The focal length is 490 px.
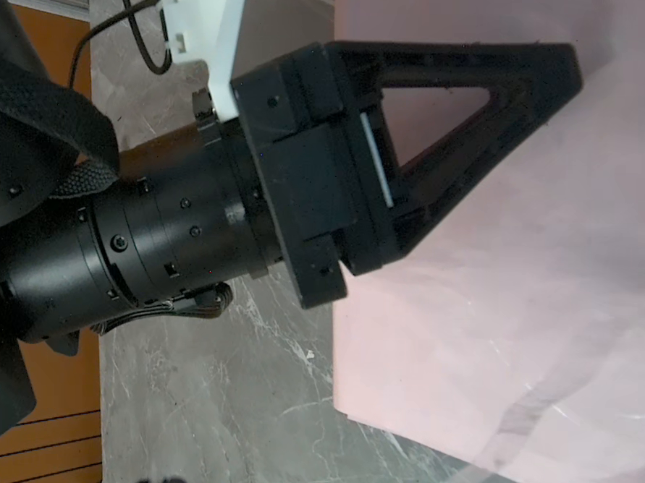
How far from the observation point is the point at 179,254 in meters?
0.156

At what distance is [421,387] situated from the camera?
23.0 centimetres

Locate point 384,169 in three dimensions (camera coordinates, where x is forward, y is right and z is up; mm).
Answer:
(162, 16, 21)

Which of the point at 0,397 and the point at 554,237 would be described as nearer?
the point at 0,397

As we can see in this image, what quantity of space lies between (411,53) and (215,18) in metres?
0.064

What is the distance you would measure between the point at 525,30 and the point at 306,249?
0.121 m

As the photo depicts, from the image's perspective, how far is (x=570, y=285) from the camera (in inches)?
7.72

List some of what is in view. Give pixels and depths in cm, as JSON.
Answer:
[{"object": "paper", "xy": [570, 257], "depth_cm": 19.6}]

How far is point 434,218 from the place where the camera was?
0.167m

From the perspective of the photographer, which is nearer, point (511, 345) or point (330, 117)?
point (330, 117)

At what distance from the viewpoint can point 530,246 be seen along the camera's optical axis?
20.4 centimetres

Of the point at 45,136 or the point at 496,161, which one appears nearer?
the point at 45,136

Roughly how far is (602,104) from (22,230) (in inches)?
7.63

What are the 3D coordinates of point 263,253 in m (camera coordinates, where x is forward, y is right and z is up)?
(0.167, -0.021, -0.004)

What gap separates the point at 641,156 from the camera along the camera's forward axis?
185 mm

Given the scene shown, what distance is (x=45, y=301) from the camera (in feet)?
0.494

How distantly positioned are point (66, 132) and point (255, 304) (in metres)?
0.300

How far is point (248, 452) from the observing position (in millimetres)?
418
